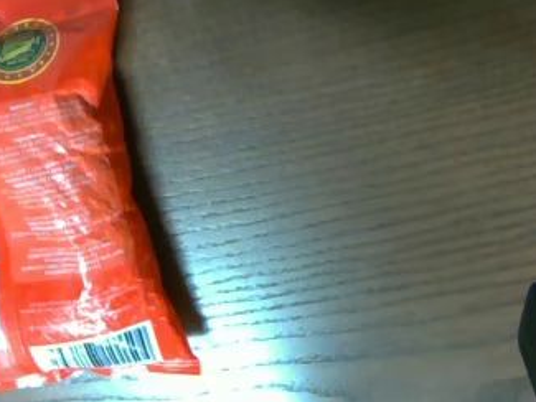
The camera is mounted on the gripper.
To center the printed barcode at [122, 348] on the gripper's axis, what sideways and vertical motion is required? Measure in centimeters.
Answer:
left: 4.2 / down: 7.5
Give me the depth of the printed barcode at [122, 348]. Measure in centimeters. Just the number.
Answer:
19.2
